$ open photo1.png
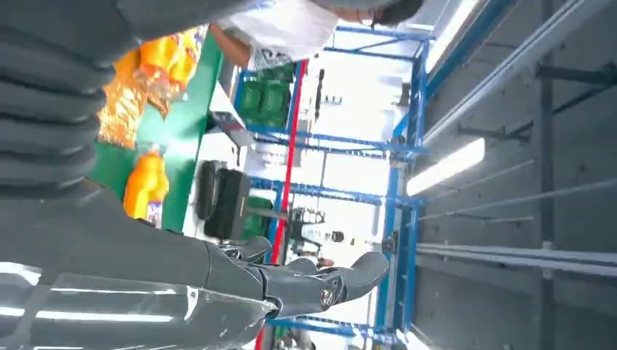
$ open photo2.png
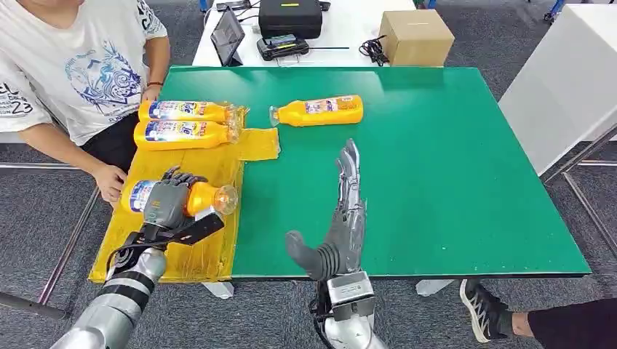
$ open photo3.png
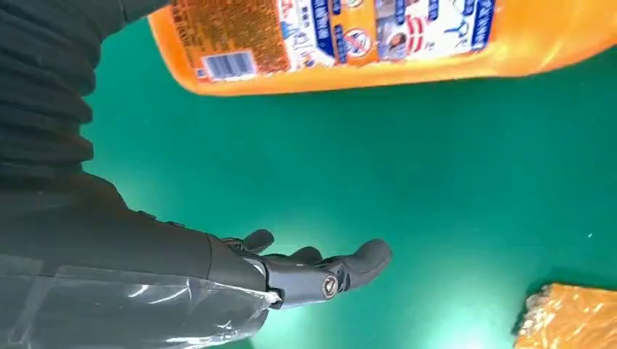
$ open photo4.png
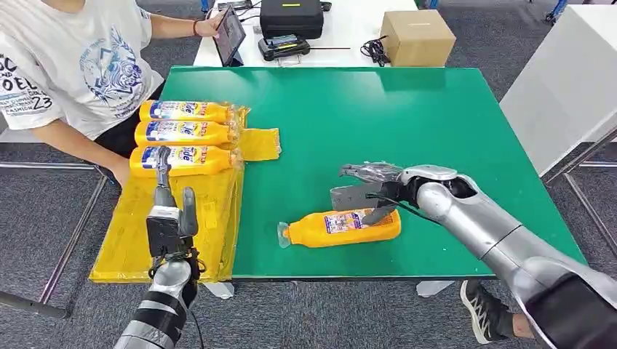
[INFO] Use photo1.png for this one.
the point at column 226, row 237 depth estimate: 104.5 centimetres.
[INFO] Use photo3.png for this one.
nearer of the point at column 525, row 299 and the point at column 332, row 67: The point at column 332, row 67.
